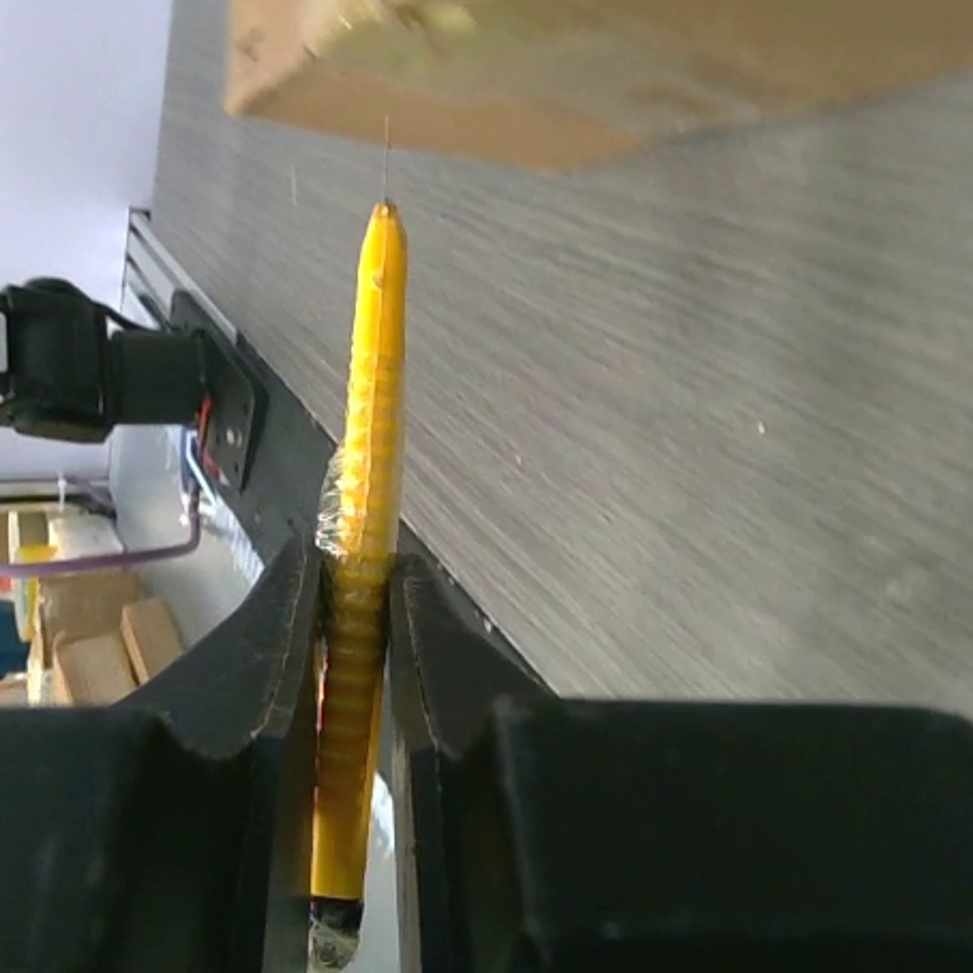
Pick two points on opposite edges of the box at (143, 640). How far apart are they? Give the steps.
Actual size: about 3.9 cm
Opposite edges: (125, 647), (173, 631)
Apparent size = sqrt((173 - 125)^2 + (647 - 631)^2) = 51 px
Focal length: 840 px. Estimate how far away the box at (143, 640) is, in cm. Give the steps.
Depth = focal length * actual size / apparent size = 840 * 3.9 / 51 = 64.2 cm
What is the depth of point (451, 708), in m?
0.075
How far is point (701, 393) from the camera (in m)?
0.214
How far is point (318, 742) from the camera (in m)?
0.114
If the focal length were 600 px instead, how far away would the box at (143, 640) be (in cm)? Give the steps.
Depth = focal length * actual size / apparent size = 600 * 3.9 / 51 = 45.9 cm
